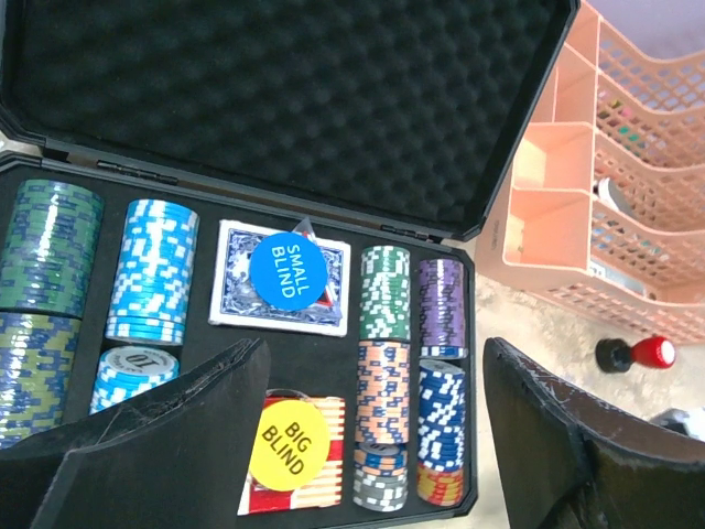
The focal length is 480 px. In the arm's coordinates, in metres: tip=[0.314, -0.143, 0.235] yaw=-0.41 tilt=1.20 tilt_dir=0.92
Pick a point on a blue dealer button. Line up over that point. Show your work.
Blue dealer button: pixel (286, 261)
Going straight down, the gripper lands at: (238, 379)
Error right in the picture: about 0.016 m
Error up in the picture: about 0.071 m
Picture right, in the arm's axes = (cos(yaw), sin(yaw)) = (cos(-0.41), sin(-0.41)) = (0.917, -0.399)
Picture up, in the arm's axes = (-sin(yaw), cos(yaw)) = (0.399, 0.917)
Move = error right * picture right + error up * picture up = 0.016 * (0.917, -0.399) + 0.071 * (0.399, 0.917) = (0.043, 0.059) m
New position = tip + move = (0.314, -0.143) + (0.043, 0.059) = (0.357, -0.084) m
Length of the move = sqrt(0.043^2 + 0.059^2) = 0.073 m
Lined up to begin with (within 0.02 m)? 0.073 >= 0.02, so no
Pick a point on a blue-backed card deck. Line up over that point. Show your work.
Blue-backed card deck: pixel (241, 309)
Going straight down, the gripper lands at: (238, 379)
Error right in the picture: about -0.005 m
Error up in the picture: about 0.041 m
Picture right, in the arm's axes = (cos(yaw), sin(yaw)) = (cos(-0.41), sin(-0.41)) = (0.917, -0.399)
Picture up, in the arm's axes = (-sin(yaw), cos(yaw)) = (0.399, 0.917)
Move = error right * picture right + error up * picture up = -0.005 * (0.917, -0.399) + 0.041 * (0.399, 0.917) = (0.012, 0.040) m
New position = tip + move = (0.314, -0.143) + (0.012, 0.040) = (0.326, -0.103) m
Length of the move = sqrt(0.012^2 + 0.040^2) = 0.042 m
Lined up to begin with (within 0.02 m)? 0.042 >= 0.02, so no
